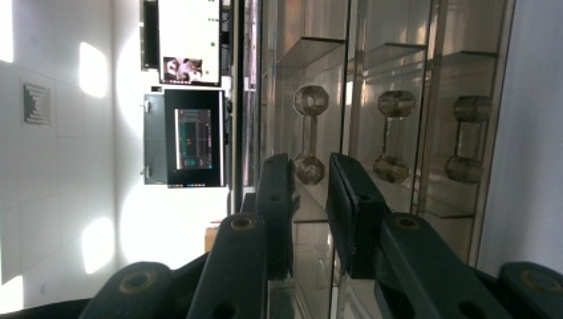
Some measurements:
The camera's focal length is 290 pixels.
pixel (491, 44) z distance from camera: 11.9 cm
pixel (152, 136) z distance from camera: 255.8 cm
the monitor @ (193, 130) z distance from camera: 137.6 cm
